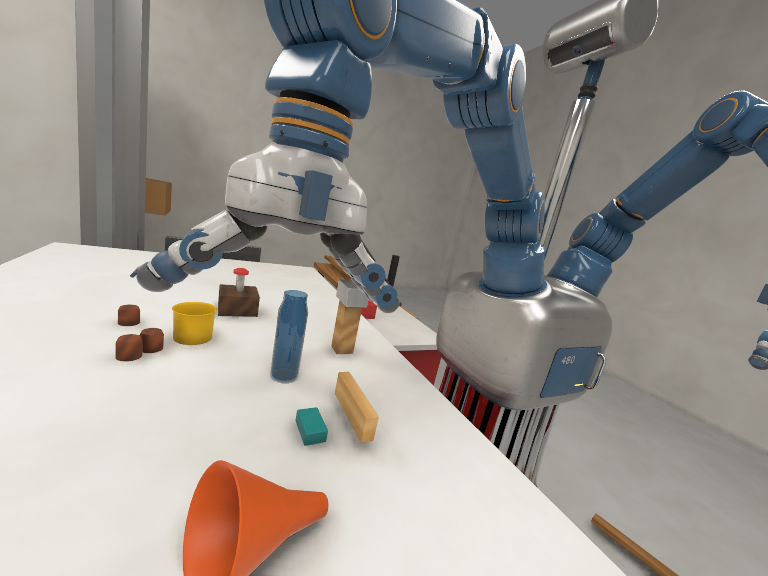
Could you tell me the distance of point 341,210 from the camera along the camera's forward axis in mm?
246

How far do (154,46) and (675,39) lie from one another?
17.891 feet

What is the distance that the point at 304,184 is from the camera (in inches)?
8.71

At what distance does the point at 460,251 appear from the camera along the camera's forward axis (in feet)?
19.420

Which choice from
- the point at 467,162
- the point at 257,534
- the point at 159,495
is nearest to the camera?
the point at 257,534

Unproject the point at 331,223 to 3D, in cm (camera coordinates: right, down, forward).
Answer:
(-4.0, -5.0, 24.6)

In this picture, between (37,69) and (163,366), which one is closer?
(163,366)

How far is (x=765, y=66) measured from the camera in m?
2.728

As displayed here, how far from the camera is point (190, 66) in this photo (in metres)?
3.610

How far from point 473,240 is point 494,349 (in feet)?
16.927

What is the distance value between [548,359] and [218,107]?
14.902 ft

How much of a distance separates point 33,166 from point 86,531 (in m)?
2.730

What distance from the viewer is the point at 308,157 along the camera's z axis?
22.4 centimetres

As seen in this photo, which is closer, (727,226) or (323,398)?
(323,398)

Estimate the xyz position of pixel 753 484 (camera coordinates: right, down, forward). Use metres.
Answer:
(2.496, 1.327, 2.164)

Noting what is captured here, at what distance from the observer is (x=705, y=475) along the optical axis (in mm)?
2152

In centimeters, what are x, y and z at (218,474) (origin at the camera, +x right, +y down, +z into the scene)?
(-17.2, 19.4, 33.2)

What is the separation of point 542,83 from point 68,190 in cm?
554.7

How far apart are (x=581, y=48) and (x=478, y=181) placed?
5226 millimetres

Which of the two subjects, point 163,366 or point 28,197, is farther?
point 28,197

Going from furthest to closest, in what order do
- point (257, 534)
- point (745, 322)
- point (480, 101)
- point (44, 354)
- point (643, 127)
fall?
point (643, 127) → point (745, 322) → point (44, 354) → point (480, 101) → point (257, 534)

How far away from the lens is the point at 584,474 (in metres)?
1.916

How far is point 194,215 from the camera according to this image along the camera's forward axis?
405.9 cm
